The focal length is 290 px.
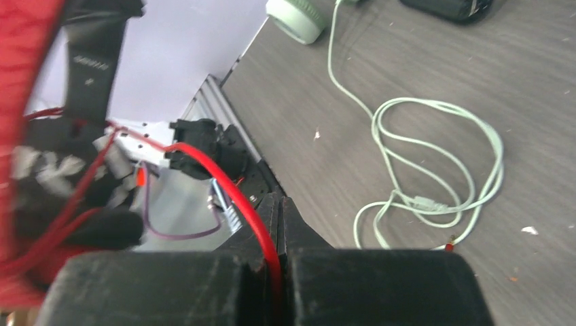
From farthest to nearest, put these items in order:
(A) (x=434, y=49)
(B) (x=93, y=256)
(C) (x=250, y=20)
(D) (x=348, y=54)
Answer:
1. (C) (x=250, y=20)
2. (D) (x=348, y=54)
3. (A) (x=434, y=49)
4. (B) (x=93, y=256)

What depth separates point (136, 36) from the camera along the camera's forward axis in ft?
2.036

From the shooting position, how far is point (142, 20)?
1.993 feet

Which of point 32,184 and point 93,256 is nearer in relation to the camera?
point 93,256

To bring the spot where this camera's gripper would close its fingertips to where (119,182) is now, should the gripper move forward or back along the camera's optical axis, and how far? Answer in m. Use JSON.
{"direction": "forward", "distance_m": 0.057}

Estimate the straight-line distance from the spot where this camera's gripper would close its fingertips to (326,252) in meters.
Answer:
0.115

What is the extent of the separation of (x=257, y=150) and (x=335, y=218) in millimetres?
217

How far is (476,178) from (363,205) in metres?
0.130

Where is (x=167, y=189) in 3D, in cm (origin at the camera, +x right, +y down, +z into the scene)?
(-30.1, 6.0, 75.5)

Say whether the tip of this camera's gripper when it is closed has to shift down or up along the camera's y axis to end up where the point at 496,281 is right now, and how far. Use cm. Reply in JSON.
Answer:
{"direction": "down", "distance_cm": 8.8}

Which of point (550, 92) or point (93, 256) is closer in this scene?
point (93, 256)

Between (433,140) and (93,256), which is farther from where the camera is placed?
(433,140)

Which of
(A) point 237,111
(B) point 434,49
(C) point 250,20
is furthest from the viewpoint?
(C) point 250,20

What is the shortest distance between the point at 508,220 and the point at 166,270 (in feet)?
1.086

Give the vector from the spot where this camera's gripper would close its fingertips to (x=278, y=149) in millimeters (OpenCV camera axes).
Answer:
(-7, -48, 361)

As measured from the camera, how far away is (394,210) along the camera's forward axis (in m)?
0.348

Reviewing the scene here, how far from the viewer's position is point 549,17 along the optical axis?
11.42 inches

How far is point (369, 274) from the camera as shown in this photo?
33 mm

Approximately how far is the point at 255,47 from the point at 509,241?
1.854 ft

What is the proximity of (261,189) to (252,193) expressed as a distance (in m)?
0.023

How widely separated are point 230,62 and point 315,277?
2.588ft

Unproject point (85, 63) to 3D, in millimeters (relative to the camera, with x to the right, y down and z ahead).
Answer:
(-129, -67, 188)

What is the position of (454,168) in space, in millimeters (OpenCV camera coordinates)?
(183, 2, 314)

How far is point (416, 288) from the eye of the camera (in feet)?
0.104

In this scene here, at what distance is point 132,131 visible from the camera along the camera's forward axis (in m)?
0.419

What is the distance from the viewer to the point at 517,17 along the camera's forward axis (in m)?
0.308

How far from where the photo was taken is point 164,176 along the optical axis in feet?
2.579
